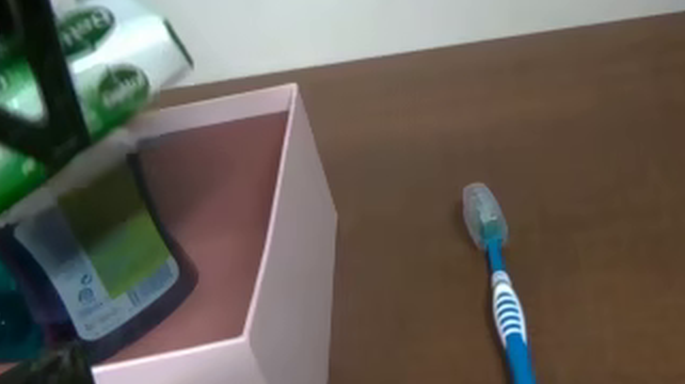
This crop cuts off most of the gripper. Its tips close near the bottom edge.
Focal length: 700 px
Question: how much to nudge the hand left or right for the blue bottle at pixel x=73, y=267
[centimeters]
Answer: left: 16.9 cm

Question: What's the approach-axis offset to the blue bottle at pixel x=73, y=267 from the fingertips, in centimeters?
Answer: 19.7 cm

